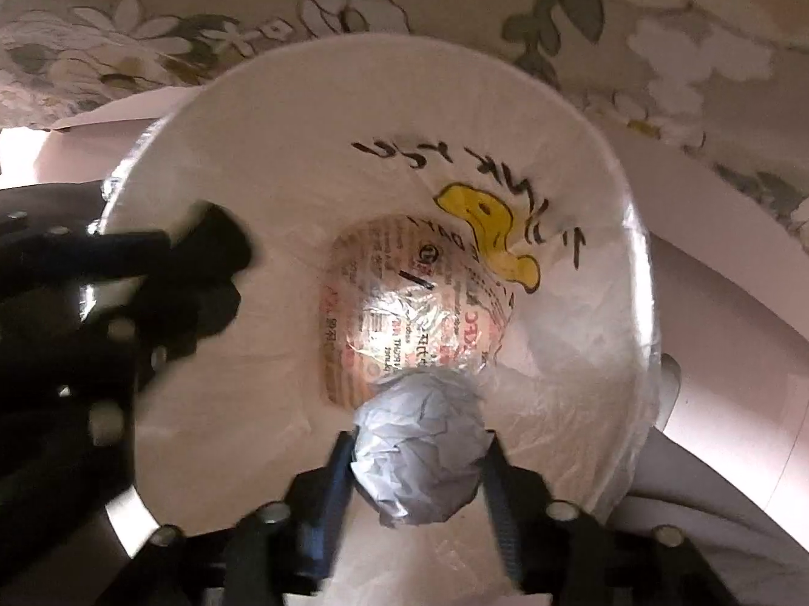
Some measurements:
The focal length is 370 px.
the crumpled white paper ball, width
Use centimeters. 3.9 cm.
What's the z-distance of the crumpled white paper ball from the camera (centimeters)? 9.5 cm.
